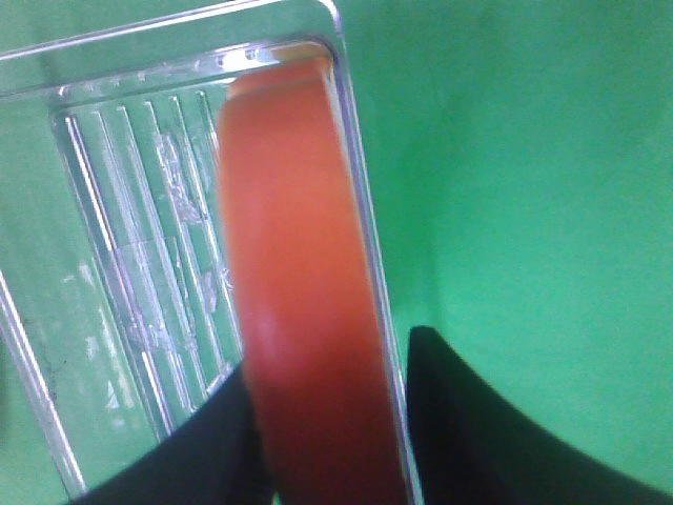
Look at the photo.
If I'm looking through this camera, how far away is the spot at (188, 24)? I need it in millimetres. Answer in a sentence.
In this image, the depth of the spot at (188, 24) is roughly 195 millimeters.

Quick sanity check: the spot at (462, 402) more than 200 millimeters out from the camera?
No

What is the true 3D distance from the spot at (290, 129) to the spot at (373, 238)? I need it in millimetres. Answer in a sentence.
The segment joining the spot at (290, 129) and the spot at (373, 238) has a length of 136 millimeters.

Is it the spot at (392, 471) or the spot at (599, 289) that's closer to the camera? Answer in a sentence.
Looking at the spot at (392, 471) and the spot at (599, 289), what sits nearer the lens is the spot at (392, 471).

In this picture, how far from the camera is the spot at (290, 129)? I need it in millimetres. Answer in a sentence.
From where the picture was taken, the spot at (290, 129) is about 82 millimeters away.

Less than 50 millimeters between the lens and the spot at (299, 267)?
No

What is the true 3D distance from the spot at (599, 289) to the spot at (299, 267)? I need it in millimetres. Answer in a sentence.
The spot at (599, 289) and the spot at (299, 267) are 172 millimeters apart.

Guess how far the spot at (373, 238) is from the lens. I need it in millimetres. Answer in a sentence.
The spot at (373, 238) has a depth from the camera of 215 millimeters.

